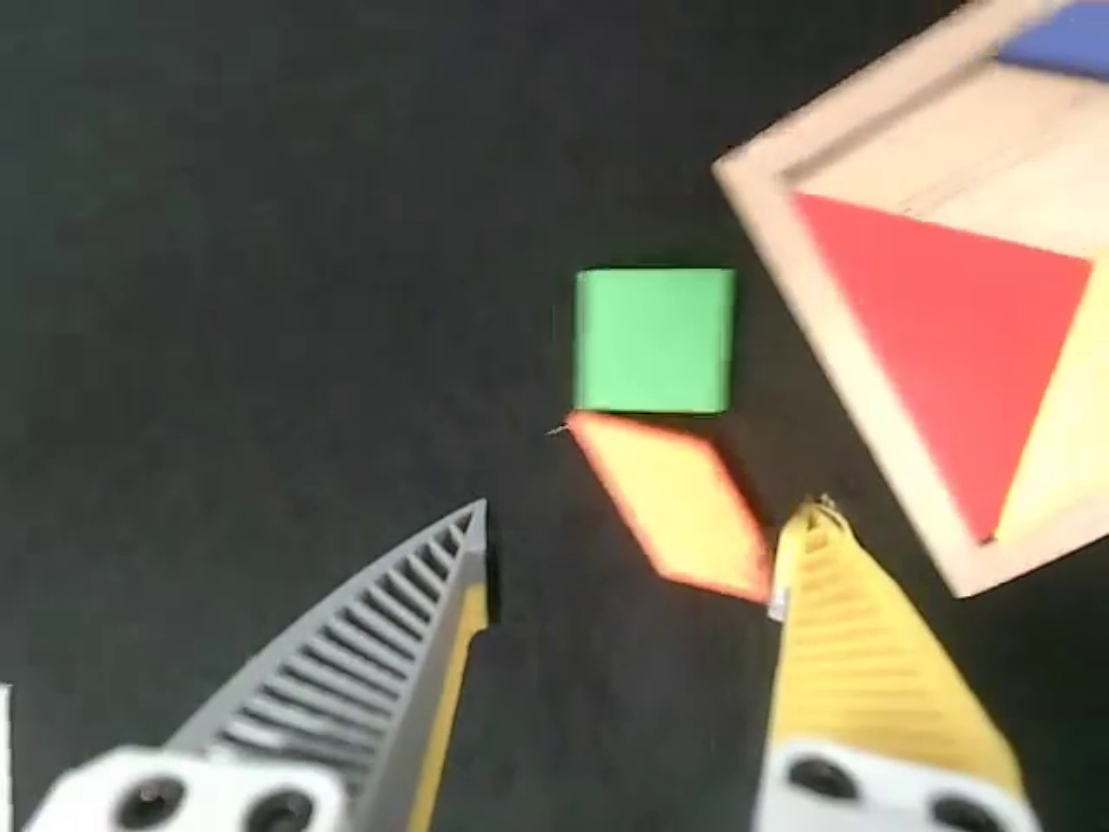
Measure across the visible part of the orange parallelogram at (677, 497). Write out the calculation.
Actual span ≈ 5.1 cm
Edge pixels: (628, 420), (740, 597)
Span in the image = √((740 - 628)² + (597 - 420)²) = 209 px
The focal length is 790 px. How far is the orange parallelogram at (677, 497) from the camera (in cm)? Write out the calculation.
Depth = focal length × actual span / span in the image = 790 × 5.1 / 209 = 19.3 cm
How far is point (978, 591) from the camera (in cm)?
18.8
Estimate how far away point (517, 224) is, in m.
0.210
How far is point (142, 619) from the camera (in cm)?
24.6
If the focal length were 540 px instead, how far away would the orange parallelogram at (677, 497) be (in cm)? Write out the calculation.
Depth = focal length × actual span / span in the image = 540 × 5.1 / 209 = 13.2 cm
